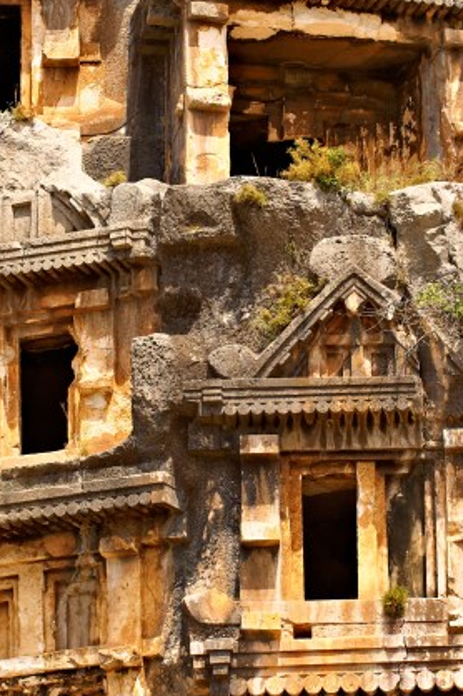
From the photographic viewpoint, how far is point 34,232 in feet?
96.7

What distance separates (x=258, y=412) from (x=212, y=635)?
2.32 m

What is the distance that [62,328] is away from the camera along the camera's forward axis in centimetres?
2909

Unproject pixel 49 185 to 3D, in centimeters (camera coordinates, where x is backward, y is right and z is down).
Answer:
(-2972, -204, -182)

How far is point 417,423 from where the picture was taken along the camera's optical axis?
27.2m

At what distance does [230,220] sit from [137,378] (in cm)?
199

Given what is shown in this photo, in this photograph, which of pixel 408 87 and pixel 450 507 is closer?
pixel 450 507

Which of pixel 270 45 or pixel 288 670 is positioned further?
pixel 270 45

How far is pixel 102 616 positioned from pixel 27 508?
1.36 meters

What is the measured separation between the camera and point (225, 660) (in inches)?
1025

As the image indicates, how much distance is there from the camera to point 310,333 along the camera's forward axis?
27.6 metres

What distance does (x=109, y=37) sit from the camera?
32678 millimetres

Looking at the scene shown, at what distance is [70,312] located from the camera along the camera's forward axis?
28.9 metres

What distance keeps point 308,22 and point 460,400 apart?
576 centimetres

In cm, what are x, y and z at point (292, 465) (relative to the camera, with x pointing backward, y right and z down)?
(-2727, 62, 120)

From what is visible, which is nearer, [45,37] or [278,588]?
[278,588]

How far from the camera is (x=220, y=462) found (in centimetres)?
2719

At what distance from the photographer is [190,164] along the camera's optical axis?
29.8 m

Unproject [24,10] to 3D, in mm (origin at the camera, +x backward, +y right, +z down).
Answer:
(-32856, -2564, -4170)

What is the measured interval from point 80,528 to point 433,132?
7060 mm

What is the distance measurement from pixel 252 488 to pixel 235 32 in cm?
633
